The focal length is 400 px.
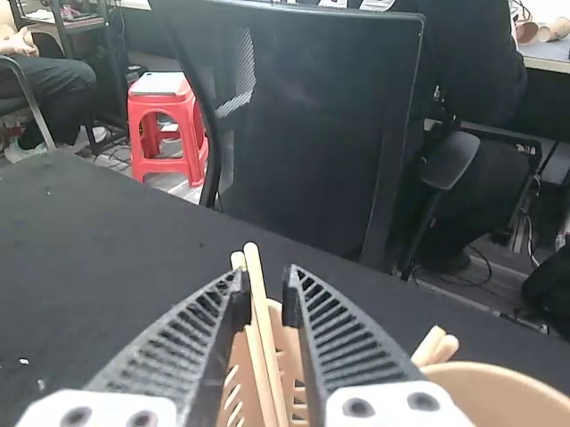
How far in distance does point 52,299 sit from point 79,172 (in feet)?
0.697

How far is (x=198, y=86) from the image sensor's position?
0.698 metres

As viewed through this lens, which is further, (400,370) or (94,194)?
(94,194)

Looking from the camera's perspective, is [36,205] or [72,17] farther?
[72,17]

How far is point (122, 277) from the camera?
15.22 inches

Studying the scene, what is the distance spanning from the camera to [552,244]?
147.6cm

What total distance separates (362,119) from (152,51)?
1738 millimetres

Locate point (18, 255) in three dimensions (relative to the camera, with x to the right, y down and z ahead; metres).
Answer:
(-0.264, 0.047, 0.410)

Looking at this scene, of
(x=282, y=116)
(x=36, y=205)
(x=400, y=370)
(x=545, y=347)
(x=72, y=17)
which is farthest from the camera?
(x=72, y=17)

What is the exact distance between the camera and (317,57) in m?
0.553

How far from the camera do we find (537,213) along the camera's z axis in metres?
1.603

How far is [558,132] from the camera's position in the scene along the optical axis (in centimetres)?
144.8

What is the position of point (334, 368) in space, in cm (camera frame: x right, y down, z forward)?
(1.2, 3.5, 8.9)

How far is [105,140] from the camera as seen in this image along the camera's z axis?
6.404 ft

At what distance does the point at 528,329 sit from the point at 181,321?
39.2 centimetres

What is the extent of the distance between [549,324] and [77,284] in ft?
4.281

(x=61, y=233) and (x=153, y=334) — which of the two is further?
(x=61, y=233)

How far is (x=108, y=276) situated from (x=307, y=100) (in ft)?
1.213

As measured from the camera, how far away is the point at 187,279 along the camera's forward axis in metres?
0.384

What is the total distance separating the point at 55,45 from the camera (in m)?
1.675

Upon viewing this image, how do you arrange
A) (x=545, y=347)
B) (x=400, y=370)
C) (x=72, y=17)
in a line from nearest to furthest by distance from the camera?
(x=400, y=370) → (x=545, y=347) → (x=72, y=17)

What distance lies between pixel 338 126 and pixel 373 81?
0.086 meters

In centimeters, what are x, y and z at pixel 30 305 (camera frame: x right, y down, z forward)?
(-22.2, 8.6, 36.2)
